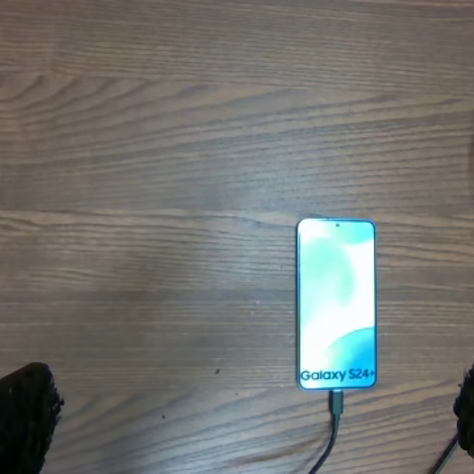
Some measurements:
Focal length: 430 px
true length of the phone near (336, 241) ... 6 in.
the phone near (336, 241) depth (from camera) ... 16 in.
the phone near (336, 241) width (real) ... 3 in.
